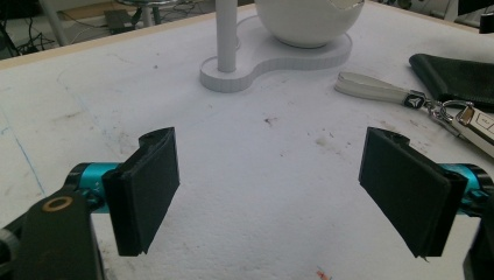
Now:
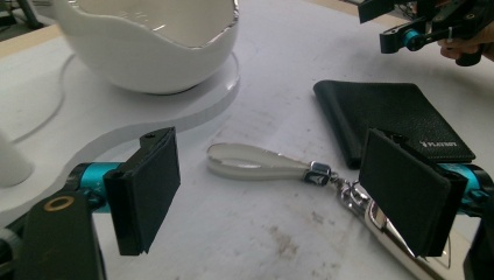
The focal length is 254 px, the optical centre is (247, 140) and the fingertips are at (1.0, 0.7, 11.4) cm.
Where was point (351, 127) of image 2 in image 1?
[442, 79]
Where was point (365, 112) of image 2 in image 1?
[453, 75]
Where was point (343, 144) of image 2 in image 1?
[433, 88]
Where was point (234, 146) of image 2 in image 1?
[356, 75]
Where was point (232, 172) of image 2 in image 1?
[353, 88]
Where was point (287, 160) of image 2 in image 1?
[393, 87]
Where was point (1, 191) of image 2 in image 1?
[219, 72]
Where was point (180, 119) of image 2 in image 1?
[315, 60]
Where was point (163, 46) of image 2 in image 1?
[322, 3]
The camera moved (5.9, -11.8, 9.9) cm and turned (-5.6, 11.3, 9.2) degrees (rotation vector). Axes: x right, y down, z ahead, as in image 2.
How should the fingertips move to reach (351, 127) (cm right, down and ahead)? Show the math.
Match in image 1: (442, 79)
Lens distortion: small
Corrected for the turn = (442, 79) rotated by (5.6, -11.3, -9.2) degrees = (364, 36)
Disparity in y = 36 - 127 = -91 px
Pixels from centre = 36 - 140 = -104 px
Depth = (focal length * move down - pixels from centre * move ahead) / disparity = (254 * (-11.8) - (-104) * 9.9) / (-91) = (-2997.2 - (-1029.6)) / (-91) = -1967.6 / (-91) = 21.6 cm
Right of the camera ~ 9.0 cm
Down from the camera ~ -1.1 cm
Offset = (right, down, depth) - fingertips = (9.0, -1.1, 21.6) - (1.0, 0.7, 11.4) = (8.0, -1.8, 10.2) cm
Between the fingers? no
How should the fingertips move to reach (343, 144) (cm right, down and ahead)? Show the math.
Match in image 1: (433, 88)
Lens distortion: small
Corrected for the turn = (433, 88) rotated by (5.6, -11.3, -9.2) degrees = (358, 46)
Disparity in y = 46 - 144 = -98 px
Pixels from centre = 46 - 140 = -94 px
Depth = (focal length * move down - pixels from centre * move ahead) / disparity = (254 * (-11.8) - (-94) * 9.9) / (-98) = (-2997.2 - (-930.6)) / (-98) = -2066.6 / (-98) = 21.1 cm
Right of the camera = (x - centre x) * depth / focal length = (343 - 247) * 21.1 / 254 = 8.0 cm
Down from the camera = (y - centre y) * depth / focal length = (144 - 140) * 21.1 / 254 = 0.3 cm
Offset = (right, down, depth) - fingertips = (8.0, 0.3, 21.1) - (1.0, 0.7, 11.4) = (7.0, -0.4, 9.7) cm
Between the fingers? no
